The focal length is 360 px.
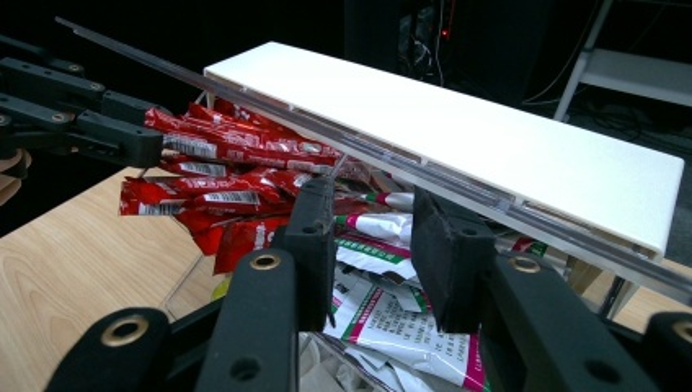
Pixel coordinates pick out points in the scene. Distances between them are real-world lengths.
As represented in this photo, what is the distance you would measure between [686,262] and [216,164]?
148.6cm

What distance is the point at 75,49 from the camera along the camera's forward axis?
33.99 inches

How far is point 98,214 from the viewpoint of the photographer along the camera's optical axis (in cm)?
51.6

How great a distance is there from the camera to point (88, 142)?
0.183 metres

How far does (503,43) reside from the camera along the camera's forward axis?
147.9 centimetres

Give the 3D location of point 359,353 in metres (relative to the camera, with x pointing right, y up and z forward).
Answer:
(0.006, -0.065, 0.146)

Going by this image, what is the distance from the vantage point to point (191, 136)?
219mm

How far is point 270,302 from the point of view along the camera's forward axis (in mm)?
61

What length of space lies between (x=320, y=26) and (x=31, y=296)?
1.231m

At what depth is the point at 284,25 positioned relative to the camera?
1.234 m

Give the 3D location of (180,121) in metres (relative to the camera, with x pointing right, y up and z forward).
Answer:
(-0.102, 0.047, 0.220)

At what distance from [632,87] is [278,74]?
1.726 metres

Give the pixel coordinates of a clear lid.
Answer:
(457, 173)

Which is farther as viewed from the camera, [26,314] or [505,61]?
[505,61]

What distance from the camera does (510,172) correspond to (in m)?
0.149

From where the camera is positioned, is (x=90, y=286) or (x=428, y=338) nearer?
(x=428, y=338)

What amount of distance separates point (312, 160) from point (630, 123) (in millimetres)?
2009
